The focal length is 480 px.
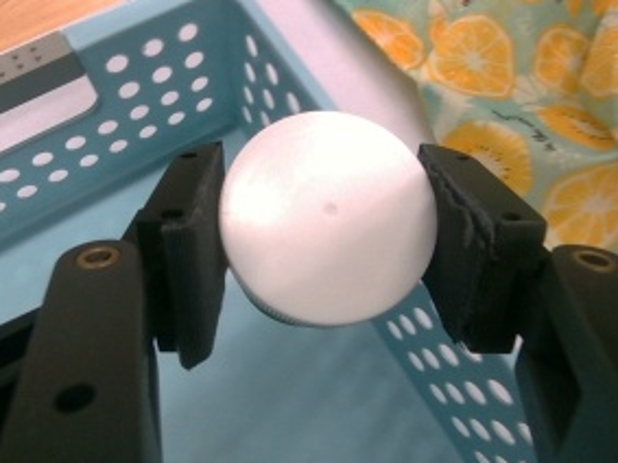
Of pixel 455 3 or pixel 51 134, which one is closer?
pixel 51 134

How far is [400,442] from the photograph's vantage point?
206mm

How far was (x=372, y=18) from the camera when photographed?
0.26 m

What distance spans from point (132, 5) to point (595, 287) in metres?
0.17

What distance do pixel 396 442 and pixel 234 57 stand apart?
179 millimetres

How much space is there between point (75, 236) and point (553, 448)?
211 millimetres

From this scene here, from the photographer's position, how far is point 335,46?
270 mm

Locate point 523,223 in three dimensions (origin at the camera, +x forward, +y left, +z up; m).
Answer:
(0.079, -0.035, 0.001)

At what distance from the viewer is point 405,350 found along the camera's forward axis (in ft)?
0.66

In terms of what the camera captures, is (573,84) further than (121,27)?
Yes

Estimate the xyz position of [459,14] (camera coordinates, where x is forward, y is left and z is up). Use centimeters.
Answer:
(25.6, -8.0, 11.7)

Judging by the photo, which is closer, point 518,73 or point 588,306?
point 588,306

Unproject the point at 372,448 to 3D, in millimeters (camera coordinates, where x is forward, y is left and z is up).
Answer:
(204, -27, -93)

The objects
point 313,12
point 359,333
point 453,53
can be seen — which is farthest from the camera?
point 313,12

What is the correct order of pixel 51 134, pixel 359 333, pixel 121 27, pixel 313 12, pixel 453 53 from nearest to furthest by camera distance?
1. pixel 121 27
2. pixel 51 134
3. pixel 359 333
4. pixel 453 53
5. pixel 313 12

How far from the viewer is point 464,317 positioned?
8.8cm

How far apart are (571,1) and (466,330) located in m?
0.26

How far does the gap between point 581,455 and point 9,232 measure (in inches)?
9.22

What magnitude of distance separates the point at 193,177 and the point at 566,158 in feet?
0.58

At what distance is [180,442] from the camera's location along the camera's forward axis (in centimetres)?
19.7

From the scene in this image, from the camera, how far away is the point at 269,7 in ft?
0.90

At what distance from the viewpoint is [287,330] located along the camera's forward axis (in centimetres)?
21.6

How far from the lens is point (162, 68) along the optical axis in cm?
19.0
